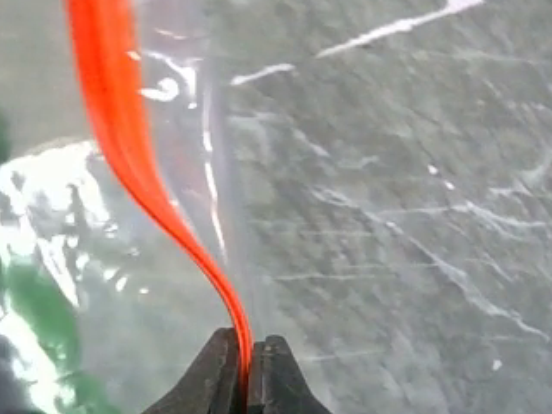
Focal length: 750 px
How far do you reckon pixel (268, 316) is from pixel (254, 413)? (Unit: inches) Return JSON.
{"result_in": 8.2}

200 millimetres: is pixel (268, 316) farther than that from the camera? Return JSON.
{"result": true}

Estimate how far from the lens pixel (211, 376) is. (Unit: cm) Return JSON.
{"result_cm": 11.5}

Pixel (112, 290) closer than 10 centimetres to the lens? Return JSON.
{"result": false}

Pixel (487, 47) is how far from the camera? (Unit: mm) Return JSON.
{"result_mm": 376}

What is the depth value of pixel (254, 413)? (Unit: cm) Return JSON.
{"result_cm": 10.0}

